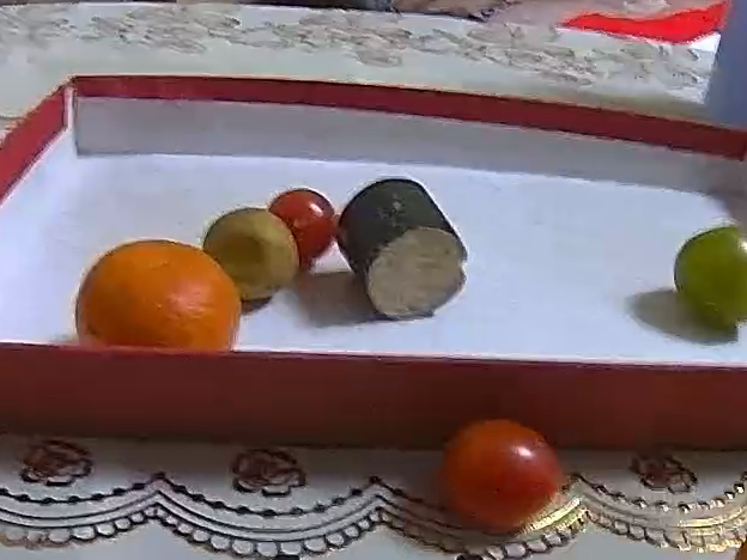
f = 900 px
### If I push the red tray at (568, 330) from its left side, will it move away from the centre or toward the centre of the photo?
Away from the centre

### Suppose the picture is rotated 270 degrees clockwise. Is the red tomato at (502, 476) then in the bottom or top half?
Top

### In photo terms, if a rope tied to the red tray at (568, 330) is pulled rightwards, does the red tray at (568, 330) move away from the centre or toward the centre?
Away from the centre

